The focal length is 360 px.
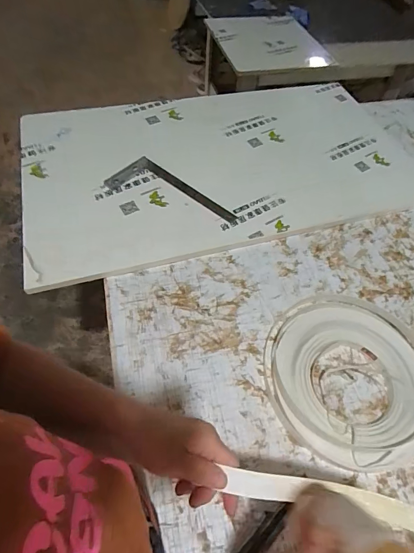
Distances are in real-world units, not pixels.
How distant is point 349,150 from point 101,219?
68.1 cm

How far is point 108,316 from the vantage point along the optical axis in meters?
0.67

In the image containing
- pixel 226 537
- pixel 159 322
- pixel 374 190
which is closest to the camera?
pixel 226 537

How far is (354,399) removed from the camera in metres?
0.61

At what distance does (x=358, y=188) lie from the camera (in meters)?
0.89

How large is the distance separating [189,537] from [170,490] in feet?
0.20

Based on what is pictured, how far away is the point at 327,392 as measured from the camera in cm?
60.9

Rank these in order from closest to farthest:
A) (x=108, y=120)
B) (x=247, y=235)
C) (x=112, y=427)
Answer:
(x=112, y=427)
(x=247, y=235)
(x=108, y=120)

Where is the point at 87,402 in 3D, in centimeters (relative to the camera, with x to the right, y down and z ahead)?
(-11.6, 12.2, 37.1)

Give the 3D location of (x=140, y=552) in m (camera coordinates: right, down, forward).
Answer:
(-0.064, 0.267, 0.377)

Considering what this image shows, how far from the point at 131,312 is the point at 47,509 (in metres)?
0.44

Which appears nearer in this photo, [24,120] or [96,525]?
[96,525]

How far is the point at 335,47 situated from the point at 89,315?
1849 mm

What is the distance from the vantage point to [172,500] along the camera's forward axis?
524 millimetres

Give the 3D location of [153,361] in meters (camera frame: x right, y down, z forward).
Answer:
(-0.090, 0.141, 0.632)

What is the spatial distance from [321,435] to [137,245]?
1.563ft

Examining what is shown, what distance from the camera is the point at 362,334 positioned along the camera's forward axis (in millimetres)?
640

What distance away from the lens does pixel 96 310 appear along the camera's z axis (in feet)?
5.66

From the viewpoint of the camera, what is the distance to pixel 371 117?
1.05 m

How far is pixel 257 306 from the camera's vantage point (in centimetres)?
68.8

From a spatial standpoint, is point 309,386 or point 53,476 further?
point 309,386

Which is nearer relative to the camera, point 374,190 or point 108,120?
point 374,190

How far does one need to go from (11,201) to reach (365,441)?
2094mm
